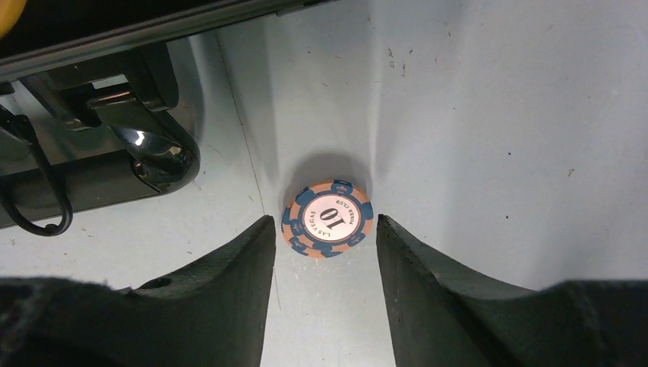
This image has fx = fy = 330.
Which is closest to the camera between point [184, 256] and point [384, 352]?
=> Point [184, 256]
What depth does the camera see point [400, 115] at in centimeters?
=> 14.3 centimeters
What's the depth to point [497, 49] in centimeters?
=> 13.1 centimeters
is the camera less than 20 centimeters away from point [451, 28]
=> Yep
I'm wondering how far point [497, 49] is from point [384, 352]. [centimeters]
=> 19.2 centimeters
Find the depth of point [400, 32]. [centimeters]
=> 12.8 centimeters
